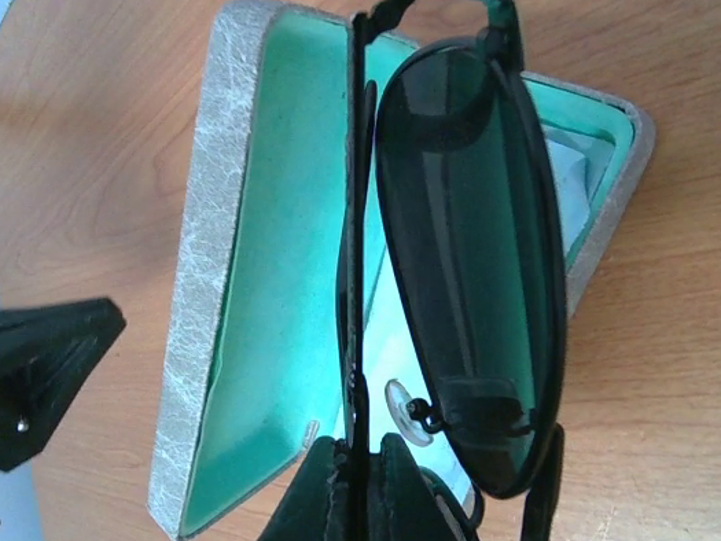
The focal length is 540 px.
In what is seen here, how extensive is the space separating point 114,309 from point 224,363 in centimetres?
12.7

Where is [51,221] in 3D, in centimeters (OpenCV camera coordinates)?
(-25.8, -4.1, 44.0)

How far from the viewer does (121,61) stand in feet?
1.043

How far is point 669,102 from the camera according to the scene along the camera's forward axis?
0.430ft

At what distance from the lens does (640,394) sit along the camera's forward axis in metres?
0.144

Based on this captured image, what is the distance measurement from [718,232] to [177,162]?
0.819 ft

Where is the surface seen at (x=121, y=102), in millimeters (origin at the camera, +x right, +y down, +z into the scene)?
(-146, -103, 325)

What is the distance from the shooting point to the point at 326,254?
0.172 meters

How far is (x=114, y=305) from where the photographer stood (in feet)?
0.811

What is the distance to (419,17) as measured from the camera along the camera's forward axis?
176 mm

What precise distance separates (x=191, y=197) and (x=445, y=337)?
2.65 inches

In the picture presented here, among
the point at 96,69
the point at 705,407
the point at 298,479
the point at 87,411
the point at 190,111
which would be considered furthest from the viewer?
the point at 87,411

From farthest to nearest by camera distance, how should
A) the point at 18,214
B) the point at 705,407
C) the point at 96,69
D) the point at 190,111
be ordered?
the point at 18,214 > the point at 96,69 > the point at 190,111 > the point at 705,407

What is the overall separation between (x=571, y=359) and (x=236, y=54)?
12.0cm

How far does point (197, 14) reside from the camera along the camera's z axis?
0.851 ft

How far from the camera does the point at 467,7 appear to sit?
164 millimetres

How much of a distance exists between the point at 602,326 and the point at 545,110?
0.200 feet

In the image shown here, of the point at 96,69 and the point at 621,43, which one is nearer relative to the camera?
the point at 621,43

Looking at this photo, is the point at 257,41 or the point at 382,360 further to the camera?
the point at 382,360

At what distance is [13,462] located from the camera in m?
0.231

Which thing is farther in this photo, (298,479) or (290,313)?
(290,313)

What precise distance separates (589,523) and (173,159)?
10.05 inches

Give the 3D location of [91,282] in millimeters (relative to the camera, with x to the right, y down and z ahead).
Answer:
(-201, 9, 396)
